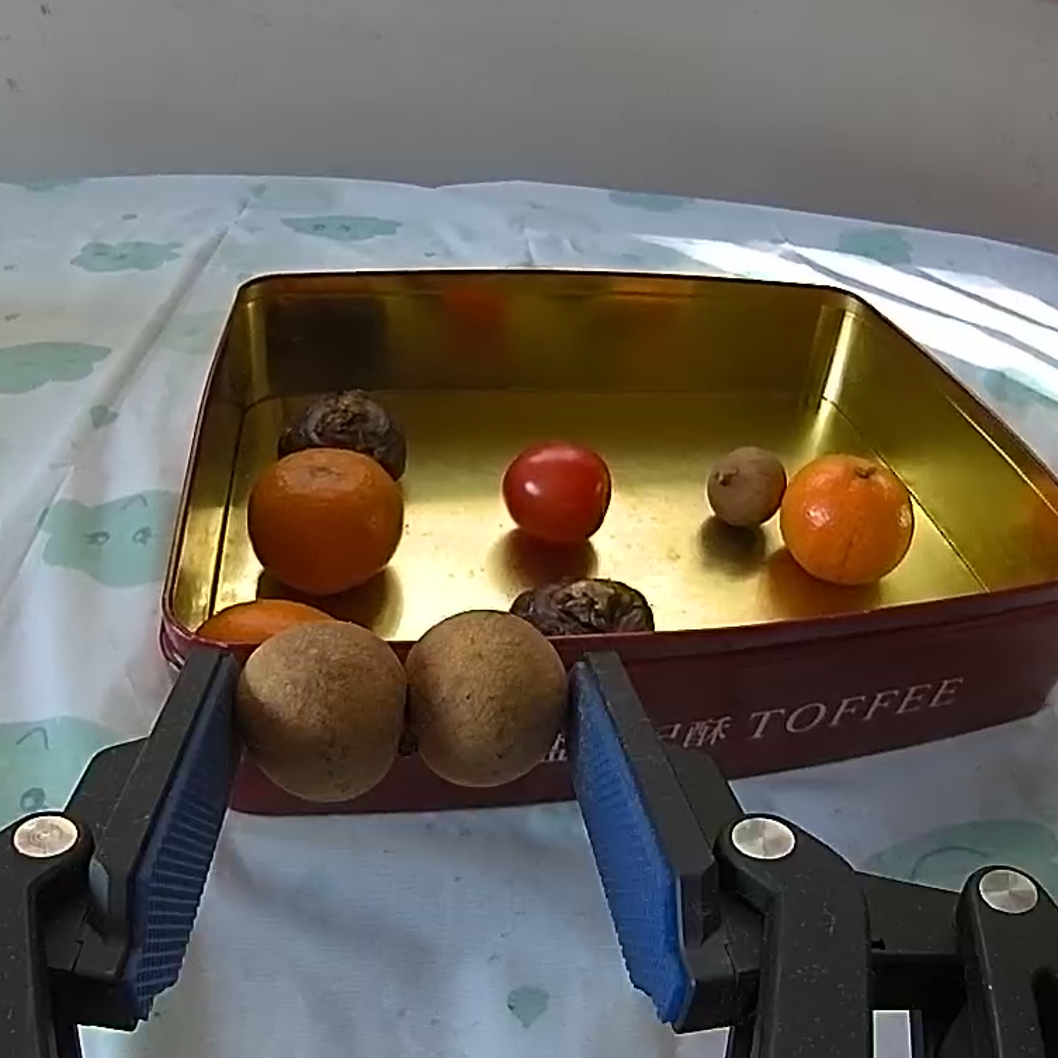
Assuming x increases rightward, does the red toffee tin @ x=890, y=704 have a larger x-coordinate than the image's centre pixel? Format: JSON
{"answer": "yes"}
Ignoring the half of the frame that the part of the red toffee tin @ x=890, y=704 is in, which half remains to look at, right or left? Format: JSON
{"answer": "left"}
